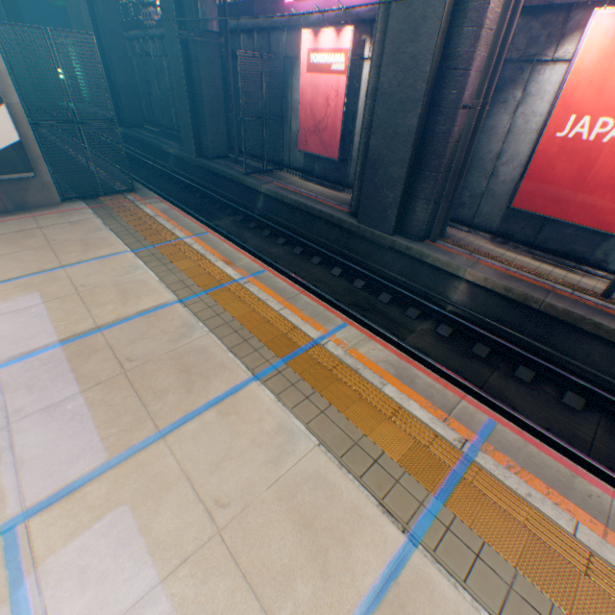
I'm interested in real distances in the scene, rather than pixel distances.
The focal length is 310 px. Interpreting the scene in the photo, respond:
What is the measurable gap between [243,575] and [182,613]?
594 millimetres

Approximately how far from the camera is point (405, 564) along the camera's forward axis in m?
3.25

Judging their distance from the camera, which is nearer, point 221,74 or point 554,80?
point 554,80

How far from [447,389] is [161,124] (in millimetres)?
30622

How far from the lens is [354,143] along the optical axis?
13211mm

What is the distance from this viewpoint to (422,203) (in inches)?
378

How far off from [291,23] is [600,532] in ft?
58.9

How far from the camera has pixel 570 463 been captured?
429cm

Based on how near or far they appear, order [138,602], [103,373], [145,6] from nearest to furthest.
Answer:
1. [138,602]
2. [103,373]
3. [145,6]

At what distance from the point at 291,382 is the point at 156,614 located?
9.88 feet

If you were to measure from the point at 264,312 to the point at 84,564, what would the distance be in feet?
14.8

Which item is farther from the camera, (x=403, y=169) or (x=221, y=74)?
(x=221, y=74)

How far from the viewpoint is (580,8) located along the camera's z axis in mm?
7332

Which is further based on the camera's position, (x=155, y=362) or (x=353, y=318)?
(x=353, y=318)

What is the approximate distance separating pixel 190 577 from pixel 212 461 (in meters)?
1.15

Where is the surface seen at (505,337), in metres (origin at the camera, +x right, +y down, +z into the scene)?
(5.44, 0.83, 8.43)

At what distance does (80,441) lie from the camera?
4.11 meters

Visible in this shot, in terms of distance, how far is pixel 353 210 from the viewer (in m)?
11.7

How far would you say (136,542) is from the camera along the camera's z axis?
3270 mm

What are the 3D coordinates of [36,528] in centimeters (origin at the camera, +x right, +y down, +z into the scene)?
(-292, 239, 331)

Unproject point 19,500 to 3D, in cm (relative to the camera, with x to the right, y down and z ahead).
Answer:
(-330, 221, 352)

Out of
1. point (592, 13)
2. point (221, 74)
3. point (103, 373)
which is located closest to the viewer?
point (103, 373)

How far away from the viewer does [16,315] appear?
6066 millimetres
